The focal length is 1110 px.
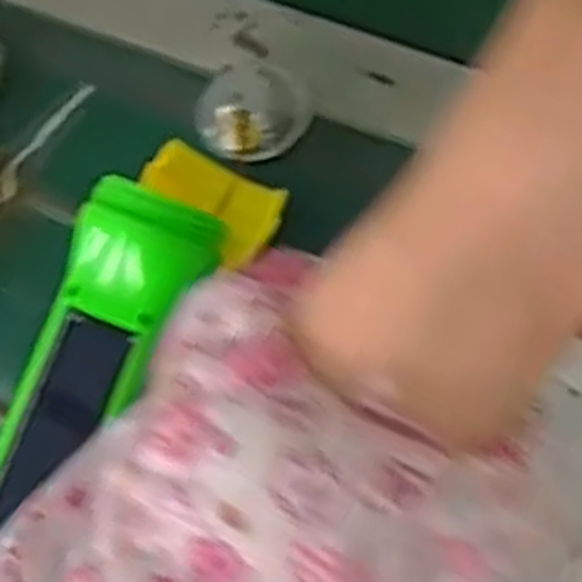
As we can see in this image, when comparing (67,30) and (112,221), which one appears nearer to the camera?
(112,221)

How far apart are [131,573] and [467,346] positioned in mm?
98

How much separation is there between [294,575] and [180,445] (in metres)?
0.038

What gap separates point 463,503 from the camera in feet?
0.780

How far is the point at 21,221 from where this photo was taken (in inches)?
18.14

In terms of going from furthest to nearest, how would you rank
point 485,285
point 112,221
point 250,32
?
point 250,32 > point 112,221 > point 485,285

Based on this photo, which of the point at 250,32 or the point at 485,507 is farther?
the point at 250,32

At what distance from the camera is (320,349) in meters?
0.245

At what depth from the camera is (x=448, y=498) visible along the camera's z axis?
235mm

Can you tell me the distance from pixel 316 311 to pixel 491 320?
0.039 meters

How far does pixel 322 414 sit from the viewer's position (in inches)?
9.33

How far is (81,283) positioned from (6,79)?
0.392ft

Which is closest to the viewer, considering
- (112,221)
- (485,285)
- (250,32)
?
(485,285)

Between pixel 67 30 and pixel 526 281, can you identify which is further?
pixel 67 30

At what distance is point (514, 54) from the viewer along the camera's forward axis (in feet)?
0.749

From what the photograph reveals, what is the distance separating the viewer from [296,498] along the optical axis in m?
0.230

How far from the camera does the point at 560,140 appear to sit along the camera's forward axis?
220 mm

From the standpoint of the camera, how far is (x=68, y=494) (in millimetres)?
306

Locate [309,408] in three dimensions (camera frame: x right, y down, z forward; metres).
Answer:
(0.004, 0.025, 0.238)

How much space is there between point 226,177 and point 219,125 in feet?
0.108

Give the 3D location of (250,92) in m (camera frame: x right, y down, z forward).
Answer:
(-0.015, -0.075, 0.419)

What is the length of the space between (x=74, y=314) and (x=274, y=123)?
0.350 feet

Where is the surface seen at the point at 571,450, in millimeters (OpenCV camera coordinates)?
(93, 53, 366)
